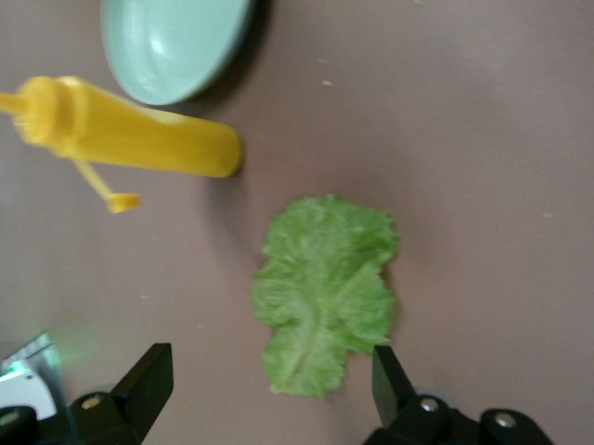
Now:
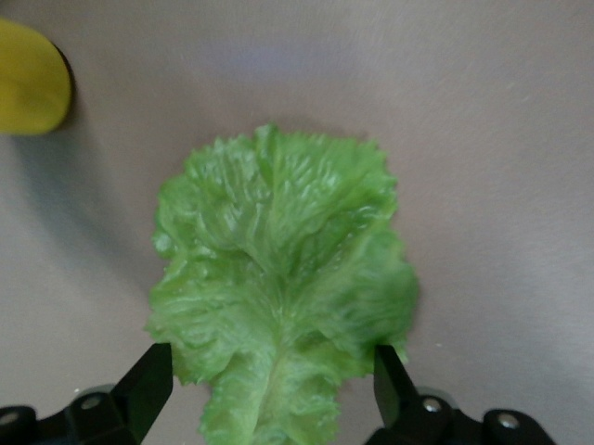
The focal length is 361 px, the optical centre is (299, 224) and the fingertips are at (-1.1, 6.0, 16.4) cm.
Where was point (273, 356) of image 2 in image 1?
[312, 327]
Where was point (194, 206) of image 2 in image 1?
[287, 231]
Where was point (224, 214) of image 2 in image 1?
[301, 238]
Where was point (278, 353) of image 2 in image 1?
[315, 326]
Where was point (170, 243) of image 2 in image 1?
[270, 250]
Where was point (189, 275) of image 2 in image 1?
[276, 270]
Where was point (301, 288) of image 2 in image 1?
[335, 288]
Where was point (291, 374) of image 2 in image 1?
[320, 341]
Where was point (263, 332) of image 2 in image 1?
[308, 308]
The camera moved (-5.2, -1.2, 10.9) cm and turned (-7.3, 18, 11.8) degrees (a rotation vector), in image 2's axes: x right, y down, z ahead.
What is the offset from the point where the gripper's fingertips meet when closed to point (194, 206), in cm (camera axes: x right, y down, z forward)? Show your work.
Match in image 1: (287, 231)
Lens distortion: small
With the camera's turn undone = (287, 231) rotated by (7.3, -18, -11.8) degrees = (165, 199)
Shift in x = 165 − 194 = -29 px
Pixels from centre = 165 − 299 = -134 px
Depth = (focal length × move right − pixels from centre × move ahead) / shift = (361 × (-5.2) − (-134) × 10.9) / (-29) = (-1877.2 − (-1460.6)) / (-29) = -416.6 / (-29) = 14.4 cm
Right of the camera = (x − centre x) × depth / focal length = (194 − 299) × 14.4 / 361 = -4.2 cm
Down from the camera = (y − centre y) × depth / focal length = (206 − 224) × 14.4 / 361 = -0.7 cm
Offset = (right, down, depth) − fingertips = (-4.2, -0.7, 14.4) − (-1.1, 6.0, 16.4) = (-3.1, -6.7, -2.0) cm
Is that point where the fingertips would close? no
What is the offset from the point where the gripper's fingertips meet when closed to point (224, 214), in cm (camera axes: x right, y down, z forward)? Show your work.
Match in image 1: (301, 238)
Lens distortion: small
With the camera's turn undone = (301, 238) rotated by (7.3, -18, -11.8) degrees = (183, 203)
Shift in x = 183 − 224 = -41 px
Pixels from centre = 183 − 299 = -116 px
Depth = (focal length × move right − pixels from centre × move ahead) / shift = (361 × (-5.2) − (-116) × 10.9) / (-41) = (-1877.2 − (-1264.4)) / (-41) = -612.8 / (-41) = 14.9 cm
Right of the camera = (x − centre x) × depth / focal length = (224 − 299) × 14.9 / 361 = -3.1 cm
Down from the camera = (y − centre y) × depth / focal length = (214 − 224) × 14.9 / 361 = -0.4 cm
Offset = (right, down, depth) − fingertips = (-3.1, -0.4, 14.9) − (-1.1, 6.0, 16.4) = (-2.0, -6.4, -1.5) cm
Is that point where the fingertips would close? no
